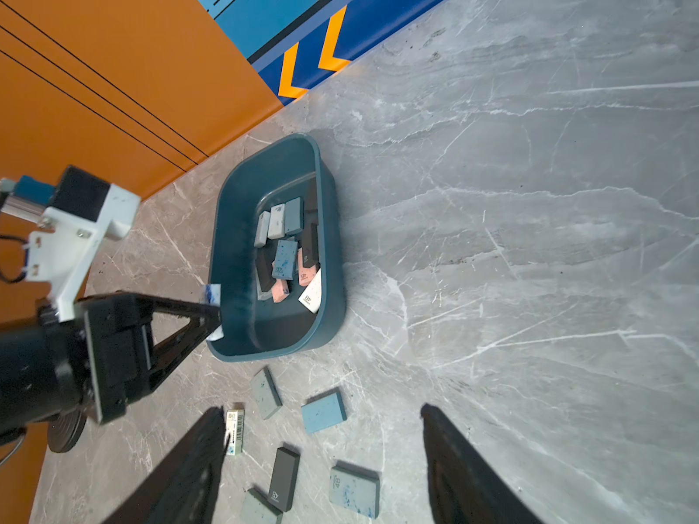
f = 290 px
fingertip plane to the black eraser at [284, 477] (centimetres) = 11
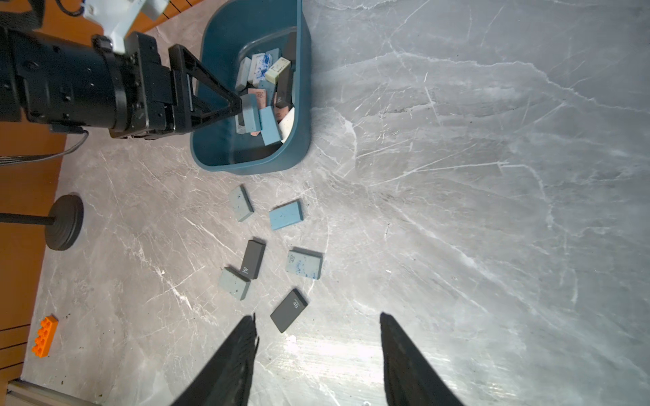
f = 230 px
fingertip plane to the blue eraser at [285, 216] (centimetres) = 20
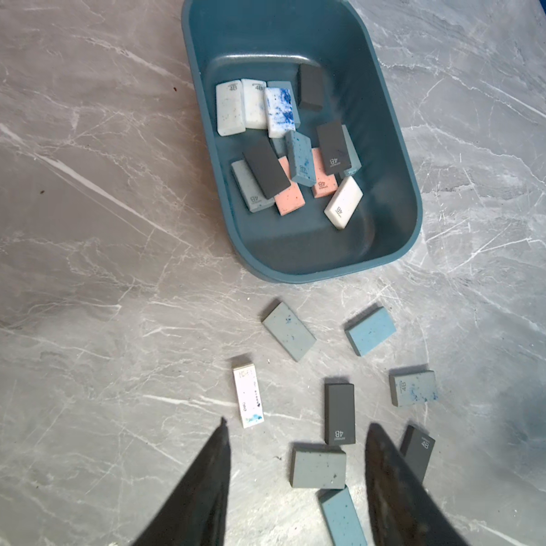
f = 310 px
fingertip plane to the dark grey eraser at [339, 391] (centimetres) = 13
